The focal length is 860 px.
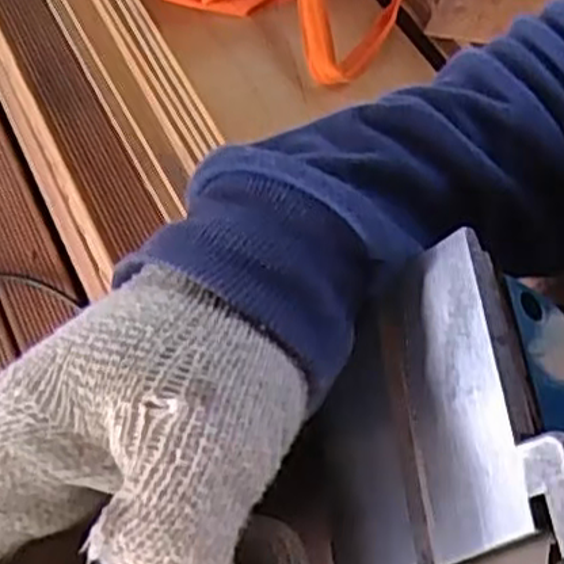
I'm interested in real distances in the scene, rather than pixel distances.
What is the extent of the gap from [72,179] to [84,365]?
2.117 feet

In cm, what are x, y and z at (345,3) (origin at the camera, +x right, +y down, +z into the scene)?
(5.5, -24.2, 72.9)

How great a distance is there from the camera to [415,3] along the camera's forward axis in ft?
2.370

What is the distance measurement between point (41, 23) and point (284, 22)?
366 mm

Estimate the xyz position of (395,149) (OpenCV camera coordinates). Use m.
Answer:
(0.038, -0.045, 0.286)

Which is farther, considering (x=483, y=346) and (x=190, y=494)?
(x=483, y=346)

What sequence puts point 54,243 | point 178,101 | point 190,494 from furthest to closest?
1. point 54,243
2. point 178,101
3. point 190,494

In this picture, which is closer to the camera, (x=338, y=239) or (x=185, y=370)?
(x=185, y=370)

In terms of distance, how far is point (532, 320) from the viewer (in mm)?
254

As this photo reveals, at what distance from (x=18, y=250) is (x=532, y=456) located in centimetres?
79.0

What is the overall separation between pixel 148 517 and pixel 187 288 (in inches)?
2.49

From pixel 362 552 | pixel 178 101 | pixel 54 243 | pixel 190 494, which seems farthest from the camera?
pixel 54 243

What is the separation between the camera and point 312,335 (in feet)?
0.815

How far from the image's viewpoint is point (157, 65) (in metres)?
0.719

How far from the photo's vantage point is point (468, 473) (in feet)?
0.755

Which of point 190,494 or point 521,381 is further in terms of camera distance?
point 521,381

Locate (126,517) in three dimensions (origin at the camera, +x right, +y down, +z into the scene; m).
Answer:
(-0.036, 0.055, 0.210)

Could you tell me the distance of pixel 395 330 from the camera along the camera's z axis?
0.882ft

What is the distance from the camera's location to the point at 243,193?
26.8cm

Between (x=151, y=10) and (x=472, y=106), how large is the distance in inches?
18.97

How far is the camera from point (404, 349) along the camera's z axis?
0.263 metres

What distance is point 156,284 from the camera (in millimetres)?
251

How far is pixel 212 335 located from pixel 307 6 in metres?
0.500
